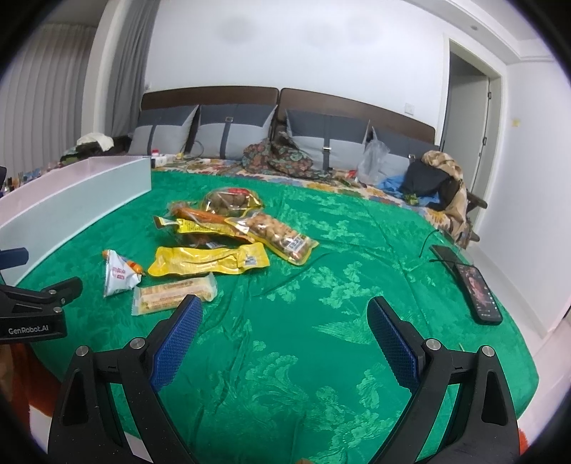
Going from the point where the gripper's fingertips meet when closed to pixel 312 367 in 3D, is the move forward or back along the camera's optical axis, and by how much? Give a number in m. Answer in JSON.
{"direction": "forward", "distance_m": 0.055}

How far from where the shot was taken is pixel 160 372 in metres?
0.058

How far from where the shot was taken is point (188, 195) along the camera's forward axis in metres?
0.537

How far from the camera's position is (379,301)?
0.102 meters

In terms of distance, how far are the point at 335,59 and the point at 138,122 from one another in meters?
1.700

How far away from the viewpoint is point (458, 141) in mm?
1748

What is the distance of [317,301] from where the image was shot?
0.267 m

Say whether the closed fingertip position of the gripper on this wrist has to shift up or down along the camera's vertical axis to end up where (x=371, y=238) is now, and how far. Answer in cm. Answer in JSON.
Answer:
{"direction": "up", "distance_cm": 3.3}

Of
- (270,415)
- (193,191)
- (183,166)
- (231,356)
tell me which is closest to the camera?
(270,415)

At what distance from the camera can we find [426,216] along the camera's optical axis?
3.288ft

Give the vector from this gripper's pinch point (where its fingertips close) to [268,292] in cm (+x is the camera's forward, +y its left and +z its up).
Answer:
(14.1, 2.0, -3.4)

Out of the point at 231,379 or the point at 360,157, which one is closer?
the point at 231,379

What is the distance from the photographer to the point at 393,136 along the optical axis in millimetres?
1314

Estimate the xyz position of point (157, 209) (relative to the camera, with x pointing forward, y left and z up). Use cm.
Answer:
(44.3, 28.7, 6.3)

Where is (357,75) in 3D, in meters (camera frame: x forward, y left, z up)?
(1.291, -0.567, 1.245)

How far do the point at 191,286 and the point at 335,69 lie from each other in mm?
1779

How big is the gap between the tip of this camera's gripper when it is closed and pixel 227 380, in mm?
107

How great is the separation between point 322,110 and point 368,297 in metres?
1.497

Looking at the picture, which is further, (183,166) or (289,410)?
(183,166)

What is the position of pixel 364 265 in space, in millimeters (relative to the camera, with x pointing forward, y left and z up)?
(351, -137, -48)

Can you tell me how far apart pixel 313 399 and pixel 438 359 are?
143 mm

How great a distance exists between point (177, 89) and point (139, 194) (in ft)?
5.100

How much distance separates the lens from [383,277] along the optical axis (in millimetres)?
326

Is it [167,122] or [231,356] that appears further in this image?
[167,122]

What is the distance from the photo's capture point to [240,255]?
0.299m

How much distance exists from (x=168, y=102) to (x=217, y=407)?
2.057 metres

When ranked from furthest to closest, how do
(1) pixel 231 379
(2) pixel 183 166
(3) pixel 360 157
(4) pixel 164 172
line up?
(3) pixel 360 157
(2) pixel 183 166
(4) pixel 164 172
(1) pixel 231 379
